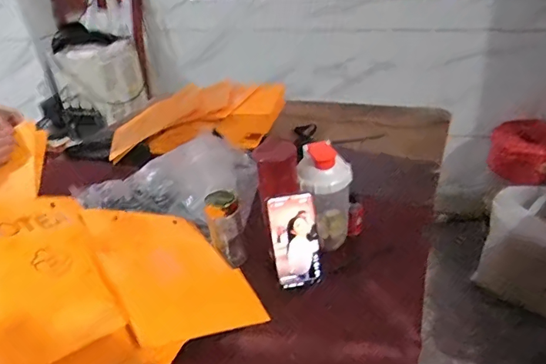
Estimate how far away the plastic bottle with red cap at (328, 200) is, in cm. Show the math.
Edge pixels: (314, 141), (341, 246)
Physical span across the view ≈ 18.2 cm
Span in the image = √((341 - 314)² + (246 - 141)²) = 108 px
Focal length ≈ 460 px
Depth = focal length × physical span / span in the image = 460 × 18.2 / 108 = 77.5 cm
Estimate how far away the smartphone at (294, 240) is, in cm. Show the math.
Edge pixels: (287, 195), (301, 287)
Physical span across the view ≈ 14.8 cm
Span in the image = √((301 - 287)² + (287 - 195)²) = 93 px
Depth = focal length × physical span / span in the image = 460 × 14.8 / 93 = 73.2 cm
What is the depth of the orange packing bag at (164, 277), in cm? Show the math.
Edge pixels: (82, 212), (269, 320)
Physical span across the view ≈ 33.2 cm
Span in the image = √((269 - 82)² + (320 - 212)²) = 216 px
Depth = focal length × physical span / span in the image = 460 × 33.2 / 216 = 70.7 cm
